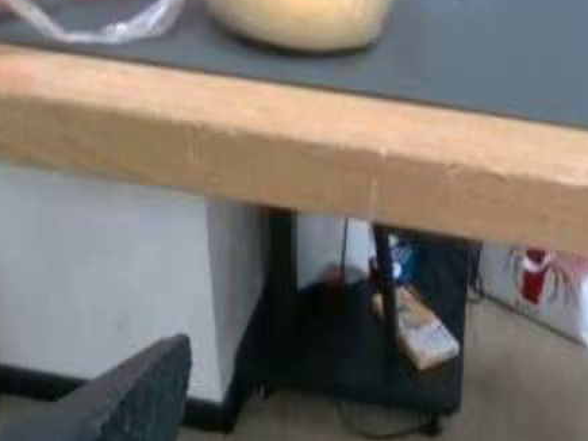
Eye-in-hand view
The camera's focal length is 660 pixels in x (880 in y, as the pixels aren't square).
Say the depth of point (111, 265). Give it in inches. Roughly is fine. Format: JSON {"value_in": 44}
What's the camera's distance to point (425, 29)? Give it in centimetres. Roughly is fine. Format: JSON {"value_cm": 30}
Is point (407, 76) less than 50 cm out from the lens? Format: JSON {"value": true}
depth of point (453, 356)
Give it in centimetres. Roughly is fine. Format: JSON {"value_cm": 120}
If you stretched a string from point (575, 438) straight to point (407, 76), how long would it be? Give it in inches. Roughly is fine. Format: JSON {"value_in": 42}
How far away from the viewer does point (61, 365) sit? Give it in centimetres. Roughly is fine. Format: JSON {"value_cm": 122}
